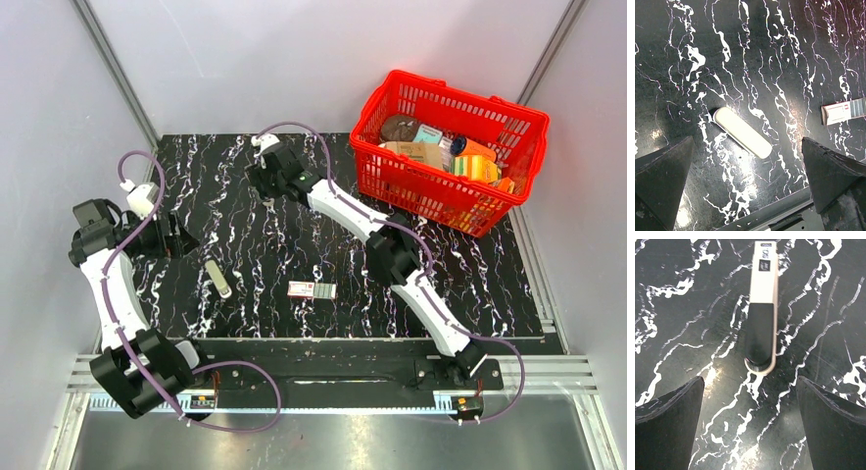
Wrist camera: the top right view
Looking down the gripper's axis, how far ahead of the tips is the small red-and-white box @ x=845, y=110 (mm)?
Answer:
191 millimetres
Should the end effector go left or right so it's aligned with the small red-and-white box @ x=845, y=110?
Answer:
right
